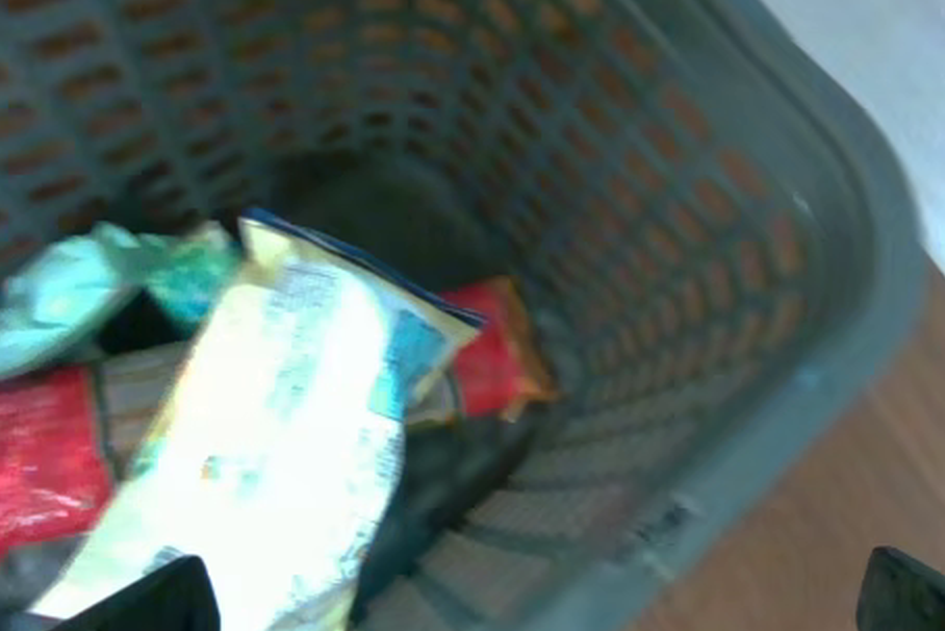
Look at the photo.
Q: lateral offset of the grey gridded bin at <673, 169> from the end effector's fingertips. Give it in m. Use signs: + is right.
0.059
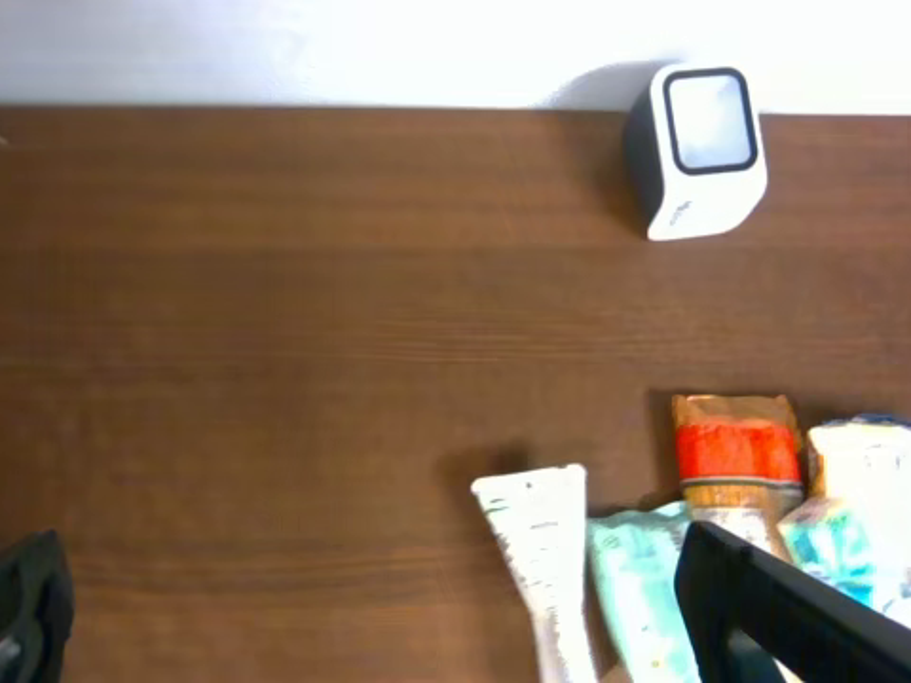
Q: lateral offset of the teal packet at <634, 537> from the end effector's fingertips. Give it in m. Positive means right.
0.176
